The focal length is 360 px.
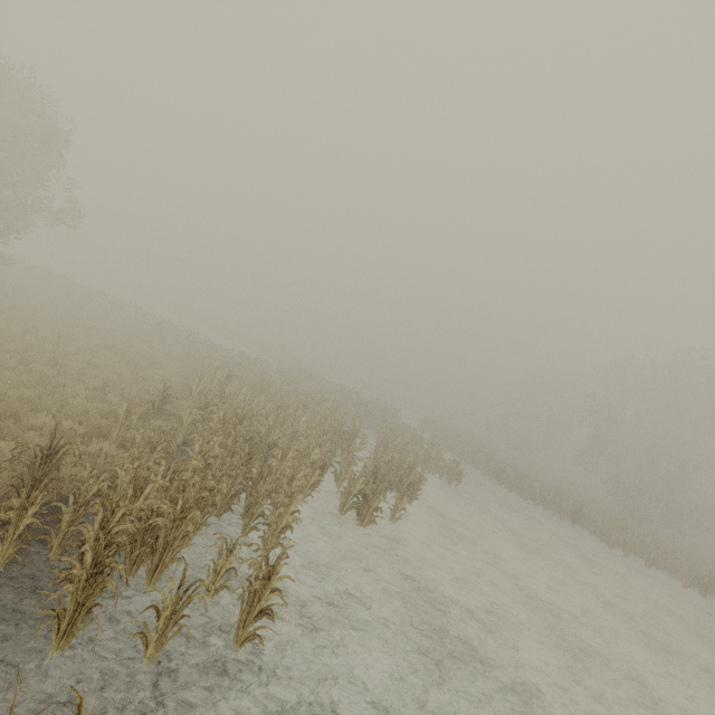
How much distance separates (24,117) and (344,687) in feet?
102

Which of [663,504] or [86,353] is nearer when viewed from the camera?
[86,353]

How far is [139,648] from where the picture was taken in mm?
5109

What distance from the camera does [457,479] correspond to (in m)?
22.9

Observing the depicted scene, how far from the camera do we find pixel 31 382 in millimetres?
10828

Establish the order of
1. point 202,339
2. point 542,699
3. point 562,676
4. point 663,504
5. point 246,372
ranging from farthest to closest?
1. point 663,504
2. point 202,339
3. point 246,372
4. point 562,676
5. point 542,699

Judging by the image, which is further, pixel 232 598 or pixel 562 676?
pixel 562 676

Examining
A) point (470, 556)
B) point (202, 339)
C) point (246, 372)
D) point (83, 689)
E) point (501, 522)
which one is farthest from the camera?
point (202, 339)

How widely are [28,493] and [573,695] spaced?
12188 millimetres

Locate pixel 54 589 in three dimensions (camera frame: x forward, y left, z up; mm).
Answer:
(5379, 4564, -3488)

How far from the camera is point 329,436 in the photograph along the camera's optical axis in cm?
1684

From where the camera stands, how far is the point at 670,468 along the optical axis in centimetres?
3394

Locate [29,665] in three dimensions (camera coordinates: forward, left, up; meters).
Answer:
(4.36, 3.99, -3.75)

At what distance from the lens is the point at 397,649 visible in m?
7.34

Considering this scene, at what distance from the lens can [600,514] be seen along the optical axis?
27219 mm

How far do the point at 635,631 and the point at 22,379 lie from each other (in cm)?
2256

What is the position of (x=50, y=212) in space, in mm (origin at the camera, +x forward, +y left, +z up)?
(23312, 19998, 9434)

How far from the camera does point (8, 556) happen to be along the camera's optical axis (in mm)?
5215

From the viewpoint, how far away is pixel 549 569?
1564 cm

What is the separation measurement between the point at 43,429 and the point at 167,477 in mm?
4929

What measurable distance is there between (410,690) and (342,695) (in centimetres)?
149

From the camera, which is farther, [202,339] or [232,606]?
[202,339]

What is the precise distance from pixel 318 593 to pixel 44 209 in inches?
1048
